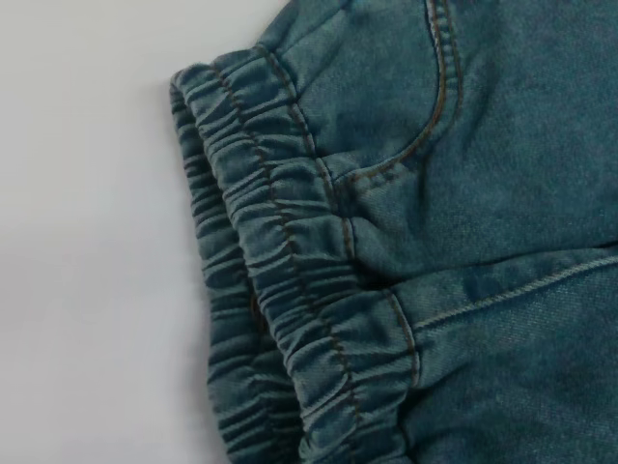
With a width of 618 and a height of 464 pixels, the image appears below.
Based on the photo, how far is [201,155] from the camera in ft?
0.814

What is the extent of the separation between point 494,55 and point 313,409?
0.178 meters

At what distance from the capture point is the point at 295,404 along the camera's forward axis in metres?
0.215

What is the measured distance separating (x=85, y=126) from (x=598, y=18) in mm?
239

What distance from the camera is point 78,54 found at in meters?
0.264

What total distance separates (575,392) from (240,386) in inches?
4.88

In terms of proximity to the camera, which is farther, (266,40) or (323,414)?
(266,40)

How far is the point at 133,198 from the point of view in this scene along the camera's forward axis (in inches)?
9.73

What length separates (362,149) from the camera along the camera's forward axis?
0.252 metres

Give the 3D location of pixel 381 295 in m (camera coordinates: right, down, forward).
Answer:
(0.029, 0.022, 0.215)

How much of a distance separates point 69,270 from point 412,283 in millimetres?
136

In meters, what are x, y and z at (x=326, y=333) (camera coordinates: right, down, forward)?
(0.008, 0.034, 0.205)

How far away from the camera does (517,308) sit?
219 millimetres

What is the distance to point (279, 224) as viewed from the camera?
0.227 m

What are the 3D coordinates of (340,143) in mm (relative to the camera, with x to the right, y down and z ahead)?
(16, -39, 251)

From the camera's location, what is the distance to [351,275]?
0.742 feet

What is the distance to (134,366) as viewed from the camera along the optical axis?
22.9cm

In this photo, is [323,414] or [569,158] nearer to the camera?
[323,414]

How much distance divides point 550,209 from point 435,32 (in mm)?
96

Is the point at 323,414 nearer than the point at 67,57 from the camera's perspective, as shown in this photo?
Yes

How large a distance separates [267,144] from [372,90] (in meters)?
0.056
